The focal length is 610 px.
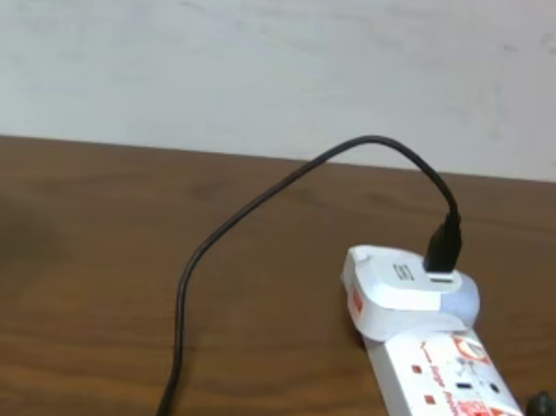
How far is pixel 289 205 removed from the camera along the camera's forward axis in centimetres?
53.0

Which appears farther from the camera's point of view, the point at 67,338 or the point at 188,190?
the point at 188,190

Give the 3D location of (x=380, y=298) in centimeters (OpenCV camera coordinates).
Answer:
(5.7, 5.2, 35.4)

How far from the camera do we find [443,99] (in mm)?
602

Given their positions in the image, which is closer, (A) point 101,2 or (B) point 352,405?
(B) point 352,405

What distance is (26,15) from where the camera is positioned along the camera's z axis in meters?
0.529

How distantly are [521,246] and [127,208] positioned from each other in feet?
1.067

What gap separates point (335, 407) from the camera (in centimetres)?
32.6

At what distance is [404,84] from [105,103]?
28.4 cm

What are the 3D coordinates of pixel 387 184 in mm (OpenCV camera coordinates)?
(101, -21, 593)

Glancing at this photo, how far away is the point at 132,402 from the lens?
0.305 metres

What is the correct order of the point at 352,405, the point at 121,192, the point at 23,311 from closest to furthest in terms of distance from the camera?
1. the point at 352,405
2. the point at 23,311
3. the point at 121,192

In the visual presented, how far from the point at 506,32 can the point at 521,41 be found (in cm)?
1.8

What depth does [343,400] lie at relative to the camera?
1.088 ft

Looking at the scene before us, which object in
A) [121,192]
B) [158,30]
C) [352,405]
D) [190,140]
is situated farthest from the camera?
[190,140]

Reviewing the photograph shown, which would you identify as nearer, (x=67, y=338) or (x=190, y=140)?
(x=67, y=338)

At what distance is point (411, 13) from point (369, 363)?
338 millimetres

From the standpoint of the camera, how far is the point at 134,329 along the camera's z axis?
35.6 cm

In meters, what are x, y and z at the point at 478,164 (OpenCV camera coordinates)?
(0.197, -0.042, 0.636)

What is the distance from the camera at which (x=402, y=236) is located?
507 millimetres

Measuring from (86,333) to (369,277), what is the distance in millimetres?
172

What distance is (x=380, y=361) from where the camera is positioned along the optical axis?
1.143 feet

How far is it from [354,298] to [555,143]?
0.361m
